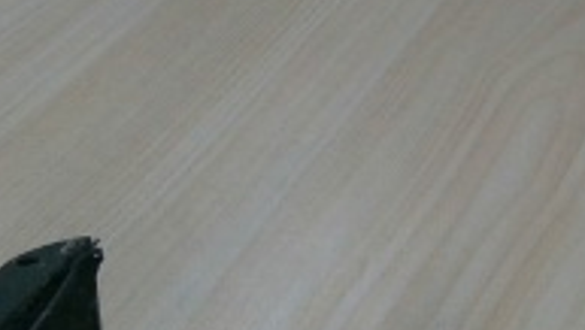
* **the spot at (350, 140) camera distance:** 189 mm.
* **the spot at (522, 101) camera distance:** 200 mm.
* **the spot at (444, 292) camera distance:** 157 mm.
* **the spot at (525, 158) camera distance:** 185 mm.
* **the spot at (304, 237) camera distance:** 167 mm.
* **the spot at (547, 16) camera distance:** 226 mm.
